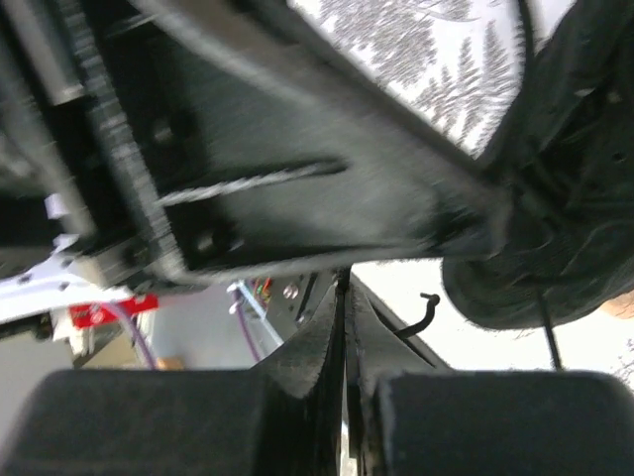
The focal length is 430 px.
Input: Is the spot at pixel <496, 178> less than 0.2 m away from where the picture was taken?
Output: yes
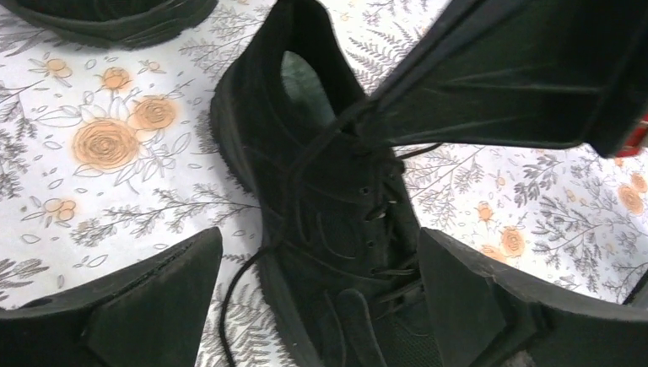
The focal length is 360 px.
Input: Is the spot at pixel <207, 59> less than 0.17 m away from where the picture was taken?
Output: no
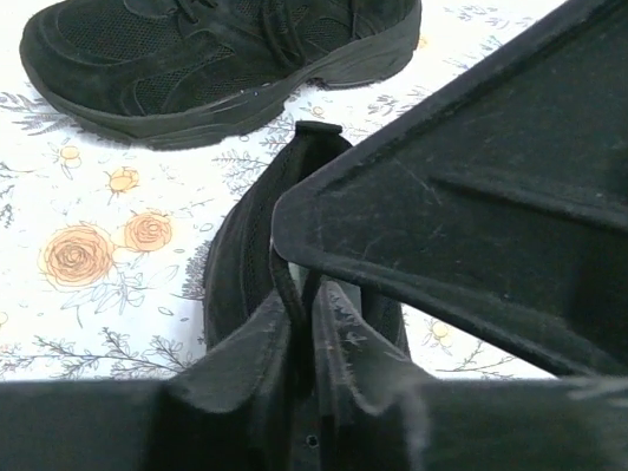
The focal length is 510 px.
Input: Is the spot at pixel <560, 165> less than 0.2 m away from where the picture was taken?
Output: yes
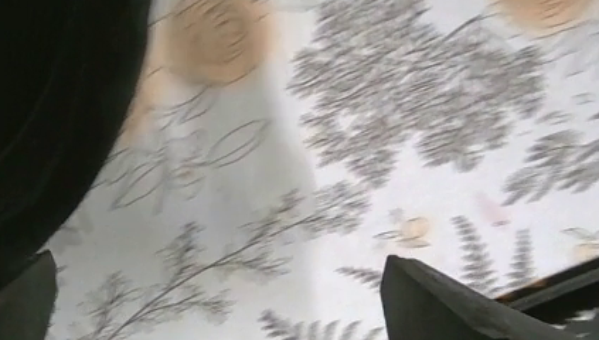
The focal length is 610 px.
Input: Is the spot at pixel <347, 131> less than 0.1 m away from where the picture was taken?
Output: no
